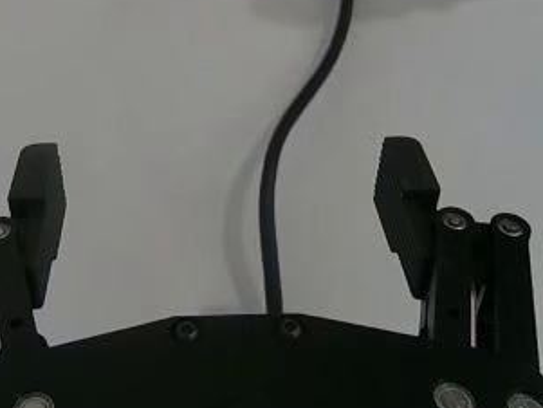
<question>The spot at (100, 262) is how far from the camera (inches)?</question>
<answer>Estimated at 9.7 inches.</answer>
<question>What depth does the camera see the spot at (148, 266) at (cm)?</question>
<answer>The depth is 24.4 centimetres.</answer>
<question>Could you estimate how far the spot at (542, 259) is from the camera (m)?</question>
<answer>The depth is 0.235 metres.</answer>
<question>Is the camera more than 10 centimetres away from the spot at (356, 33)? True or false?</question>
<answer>True</answer>
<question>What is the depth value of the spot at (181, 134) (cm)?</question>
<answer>Approximately 26.3 centimetres.</answer>
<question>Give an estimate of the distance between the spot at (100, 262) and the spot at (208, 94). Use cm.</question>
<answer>My estimate is 7.5 centimetres.</answer>
